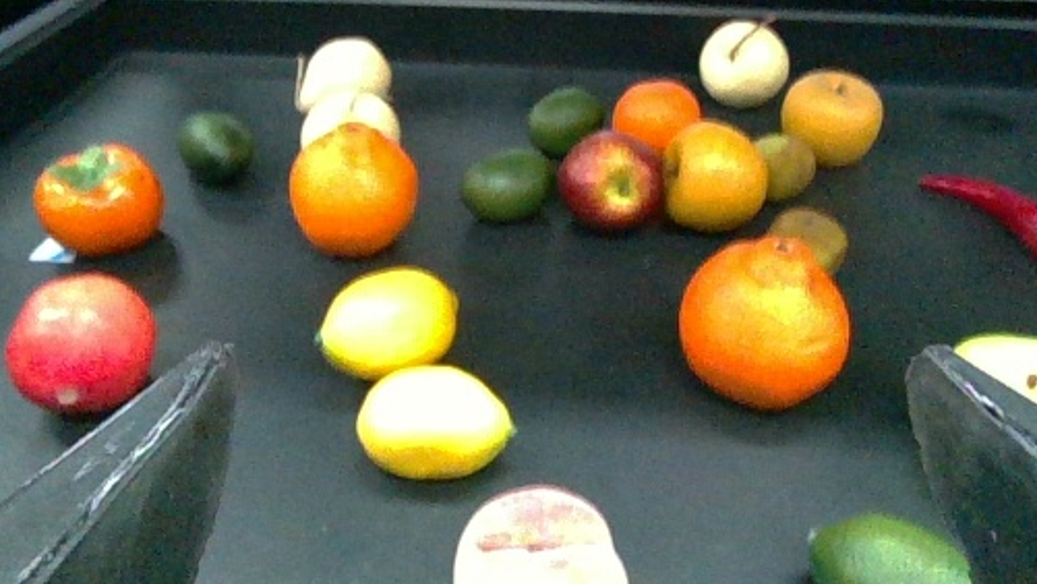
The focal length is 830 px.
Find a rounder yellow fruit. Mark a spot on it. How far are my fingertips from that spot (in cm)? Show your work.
Where the fingertips would meet: at (564, 375), depth ≈ 10.0 cm
Rounder yellow fruit: at (386, 322), depth ≈ 51.3 cm
Ahead = object depth − fingertip depth = 51.3 − 10.0 = 41.3 cm
Right of the fingertips ≈ -7.9 cm
Down from the fingertips ≈ 6.0 cm
Straight-line distance = √(ahead² + right² + down²) = √(41.3² + (-7.9)² + 6.0²) = 42.5 cm
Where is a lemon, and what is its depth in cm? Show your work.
Location: (433, 421)
Edges: (357, 422), (512, 422)
Apparent size = 512 − 357 = 155 px
Real size ≈ 8.6 cm
Distance = focal length × real size ÷ apparent size = 830 × 8.6 ÷ 155 = 46.1 cm
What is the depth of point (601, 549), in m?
0.374
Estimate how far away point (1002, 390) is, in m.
0.087
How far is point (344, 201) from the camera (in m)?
0.616
